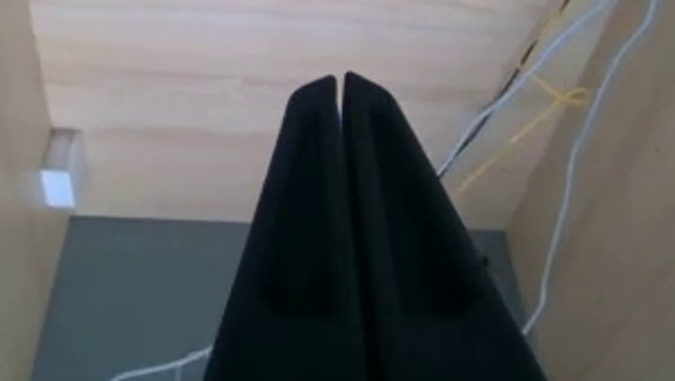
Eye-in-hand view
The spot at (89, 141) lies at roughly 1054 mm from the camera.
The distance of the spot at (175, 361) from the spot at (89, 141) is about 329 mm.
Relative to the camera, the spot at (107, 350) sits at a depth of 1059 mm.
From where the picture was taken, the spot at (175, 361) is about 1066 mm away.
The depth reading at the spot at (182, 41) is 933 mm.
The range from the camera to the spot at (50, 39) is 914 mm.
